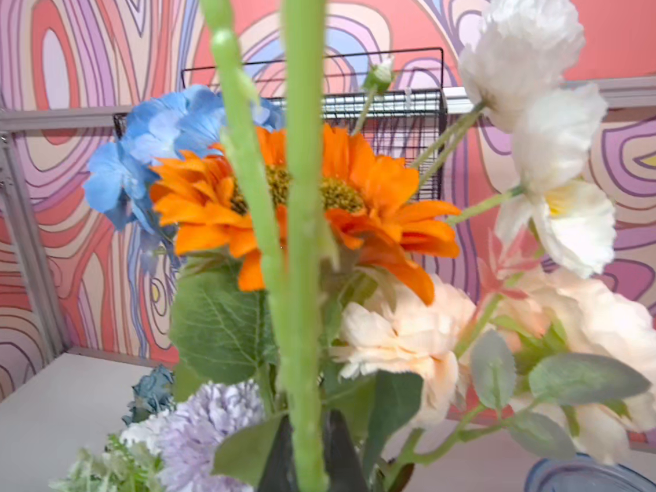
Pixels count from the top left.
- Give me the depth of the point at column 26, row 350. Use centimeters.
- 80.3 cm
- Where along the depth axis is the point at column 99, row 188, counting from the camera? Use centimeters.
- 21.3 cm
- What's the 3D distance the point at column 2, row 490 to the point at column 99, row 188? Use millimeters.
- 583 mm
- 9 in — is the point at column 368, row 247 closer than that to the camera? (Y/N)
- Y
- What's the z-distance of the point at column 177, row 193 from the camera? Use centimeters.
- 10.9 cm
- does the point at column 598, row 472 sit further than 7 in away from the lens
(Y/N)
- Y
